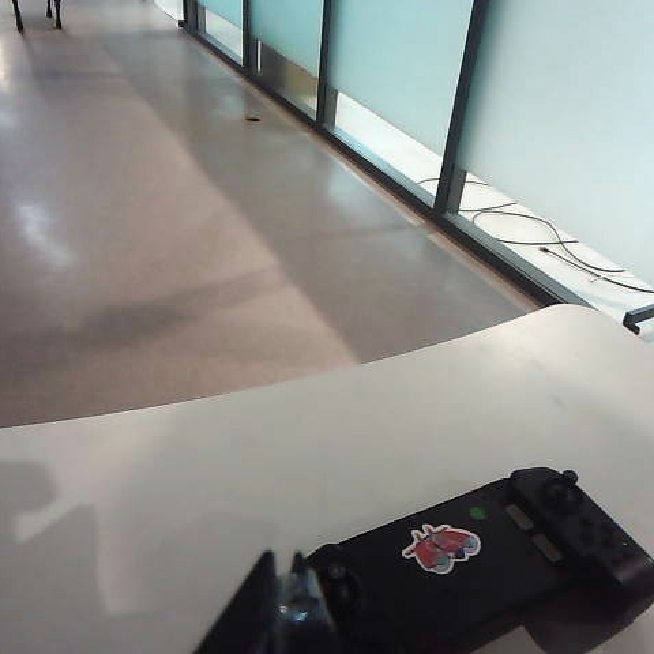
[request] Would you need to slide right to line up with the red sticker? Return a boolean.
[reply] True
[request] How far is the red sticker in front of your fingers, counting only the gripper's forward direction in m? Digits only.
[reply] 0.207
